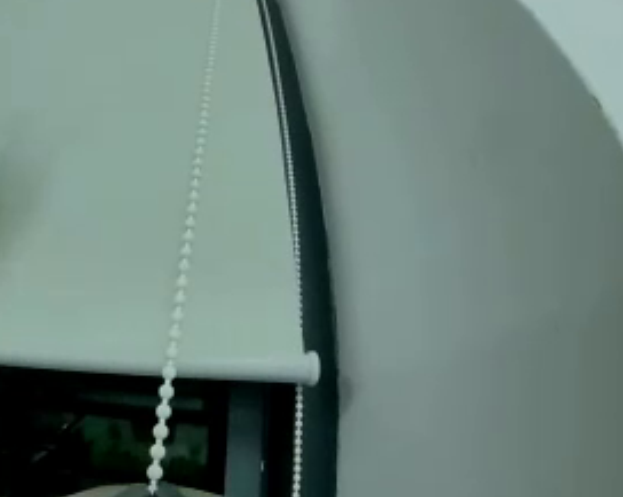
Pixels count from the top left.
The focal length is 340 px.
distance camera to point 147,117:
11 in
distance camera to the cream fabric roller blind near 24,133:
10 in
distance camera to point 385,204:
9 in
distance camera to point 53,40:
13 in
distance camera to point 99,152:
10 in
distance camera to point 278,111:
13 in
